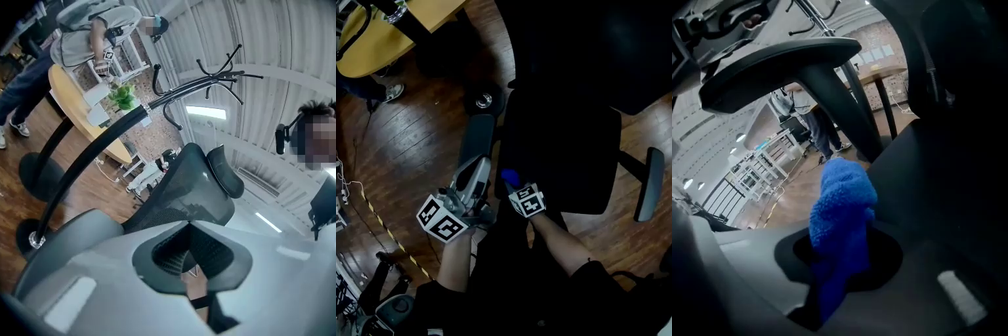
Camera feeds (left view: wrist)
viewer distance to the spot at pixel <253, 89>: 97 cm.
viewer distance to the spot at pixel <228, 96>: 147 cm.
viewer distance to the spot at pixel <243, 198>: 285 cm.
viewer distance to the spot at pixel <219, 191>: 45 cm.
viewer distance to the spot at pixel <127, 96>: 45 cm.
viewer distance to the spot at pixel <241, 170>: 218 cm.
